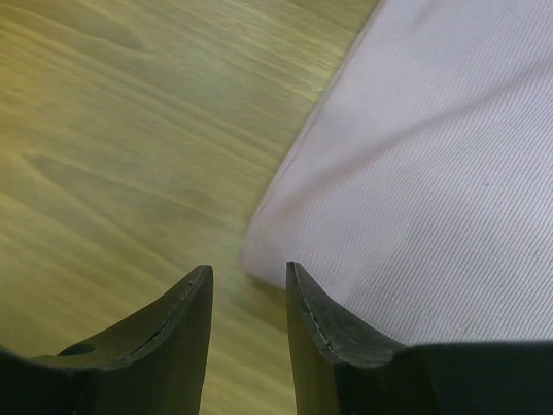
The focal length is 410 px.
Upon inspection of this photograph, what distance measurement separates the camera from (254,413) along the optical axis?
19.8cm

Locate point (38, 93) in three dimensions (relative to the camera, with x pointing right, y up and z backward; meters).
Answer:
(-0.116, 0.056, -0.194)

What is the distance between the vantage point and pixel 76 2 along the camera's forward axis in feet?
0.609

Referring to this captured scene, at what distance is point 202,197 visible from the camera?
18.9cm

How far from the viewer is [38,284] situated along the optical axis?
8.17 inches

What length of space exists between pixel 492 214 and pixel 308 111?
0.288 ft

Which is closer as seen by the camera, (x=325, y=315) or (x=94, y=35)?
(x=325, y=315)

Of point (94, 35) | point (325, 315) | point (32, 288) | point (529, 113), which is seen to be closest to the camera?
point (325, 315)

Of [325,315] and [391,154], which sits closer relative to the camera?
[325,315]

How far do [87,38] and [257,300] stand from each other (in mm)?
145

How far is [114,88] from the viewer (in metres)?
0.188

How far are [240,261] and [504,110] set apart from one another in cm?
12.7

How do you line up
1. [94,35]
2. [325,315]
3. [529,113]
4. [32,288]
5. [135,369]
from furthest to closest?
[32,288]
[94,35]
[529,113]
[325,315]
[135,369]

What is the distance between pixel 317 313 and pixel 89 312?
15.6 centimetres

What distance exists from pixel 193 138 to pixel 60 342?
0.432ft

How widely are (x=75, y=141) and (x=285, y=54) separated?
0.108m

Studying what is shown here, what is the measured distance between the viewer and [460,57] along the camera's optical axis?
0.165 meters

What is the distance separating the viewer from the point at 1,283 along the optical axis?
0.211 m

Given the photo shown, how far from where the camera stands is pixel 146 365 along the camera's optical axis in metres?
0.065

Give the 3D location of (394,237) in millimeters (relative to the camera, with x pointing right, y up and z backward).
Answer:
(51, -13, -178)

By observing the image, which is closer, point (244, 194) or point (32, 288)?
point (244, 194)

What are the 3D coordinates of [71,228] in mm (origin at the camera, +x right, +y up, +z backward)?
(-103, -10, -201)

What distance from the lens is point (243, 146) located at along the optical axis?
0.600 feet
